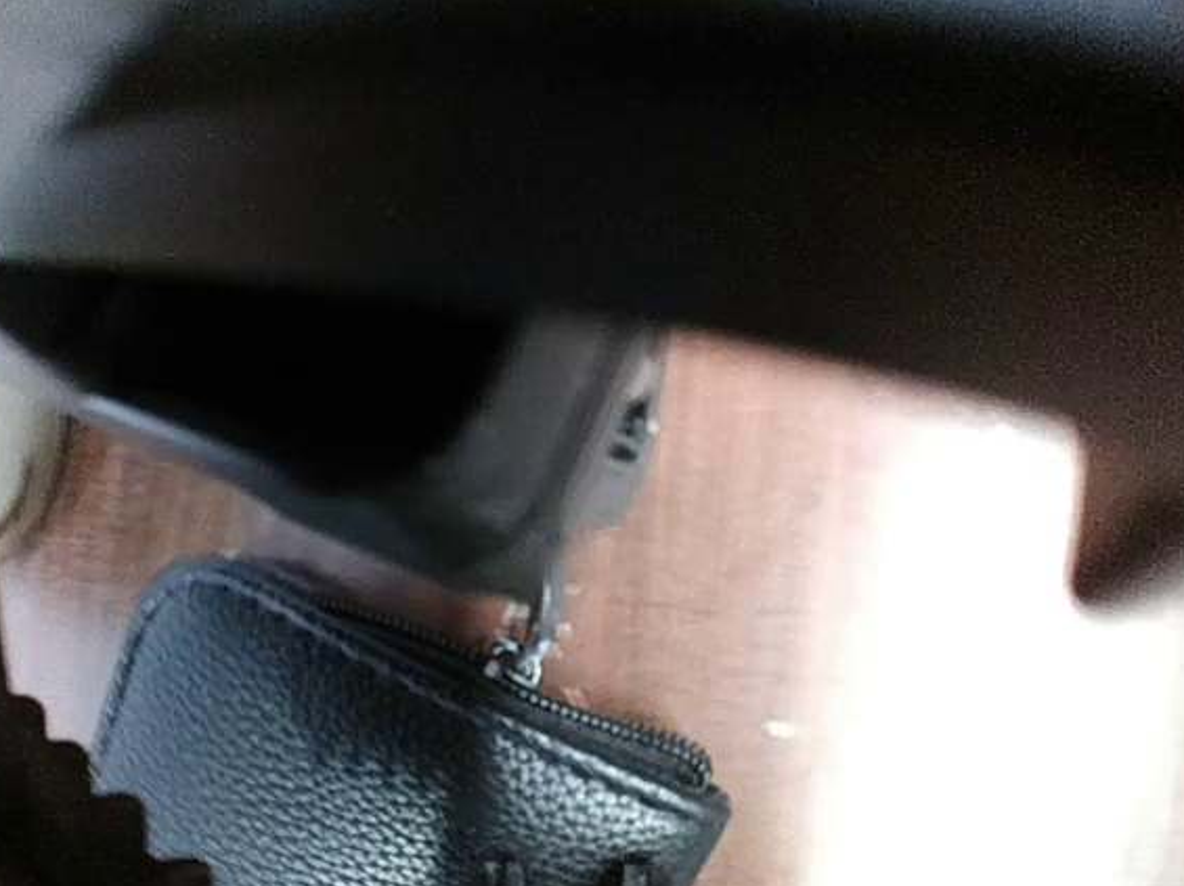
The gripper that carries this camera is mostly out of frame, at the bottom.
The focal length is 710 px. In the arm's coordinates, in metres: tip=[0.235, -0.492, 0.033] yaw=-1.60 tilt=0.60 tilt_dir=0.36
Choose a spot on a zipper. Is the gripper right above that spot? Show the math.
Zipper: pixel (680, 748)
Going straight down, the gripper lands at: (600, 837)
Offset right in the image ≈ 0.013 m
Offset up in the image ≈ 0.017 m
Image right, in the arm's axes = (cos(yaw), sin(yaw)) = (cos(-1.60), sin(-1.60)) = (-0.029, -1.000)
Image up, in the arm's axes = (-sin(yaw), cos(yaw)) = (1.000, -0.029)
Move = offset right × image right + offset up × image up = 0.013 × (-0.029, -1.000) + 0.017 × (1.000, -0.029) = (0.017, -0.013) m
Target = tip + move = (0.235, -0.492) + (0.017, -0.013) = (0.252, -0.505) m
Length of the move = √(0.017² + (-0.013)²) = 0.021 m
Lined up (within 0.02 m)? 0.021 ≥ 0.02, so no
